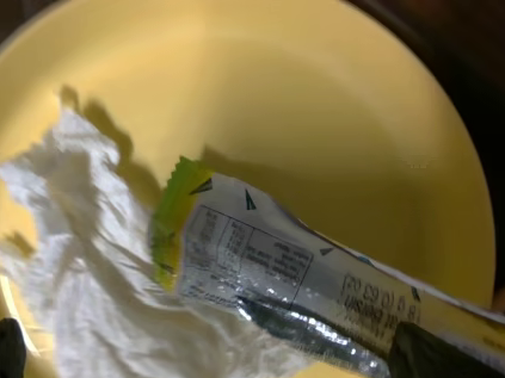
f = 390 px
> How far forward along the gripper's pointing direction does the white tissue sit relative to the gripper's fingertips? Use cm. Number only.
2.7
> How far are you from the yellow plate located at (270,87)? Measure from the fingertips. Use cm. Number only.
8.8
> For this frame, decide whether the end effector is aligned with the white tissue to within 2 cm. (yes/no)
No.
